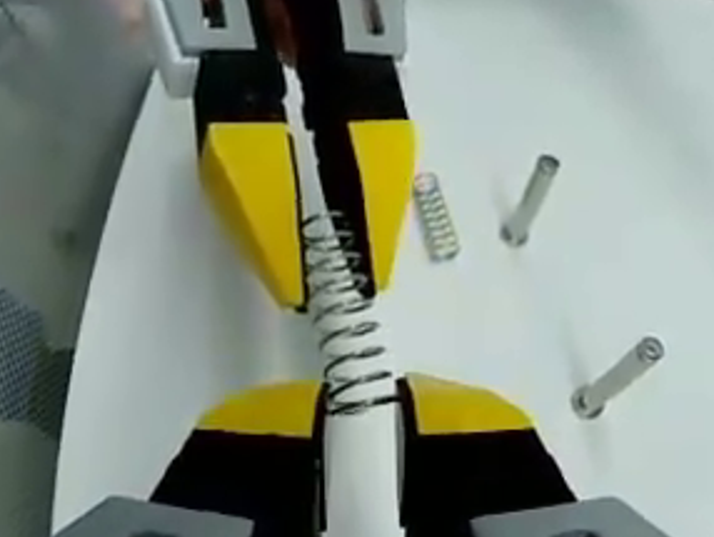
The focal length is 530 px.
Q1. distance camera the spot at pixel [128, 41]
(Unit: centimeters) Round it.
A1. Roughly 32 centimeters

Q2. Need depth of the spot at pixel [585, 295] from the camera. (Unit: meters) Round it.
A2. Roughly 0.27 meters

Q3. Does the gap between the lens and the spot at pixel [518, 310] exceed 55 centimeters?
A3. No

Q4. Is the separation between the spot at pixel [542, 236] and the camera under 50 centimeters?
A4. Yes

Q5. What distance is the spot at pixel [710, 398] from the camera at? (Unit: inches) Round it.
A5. Roughly 9 inches

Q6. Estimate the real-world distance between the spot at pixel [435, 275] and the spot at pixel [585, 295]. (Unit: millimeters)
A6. Roughly 85 millimeters

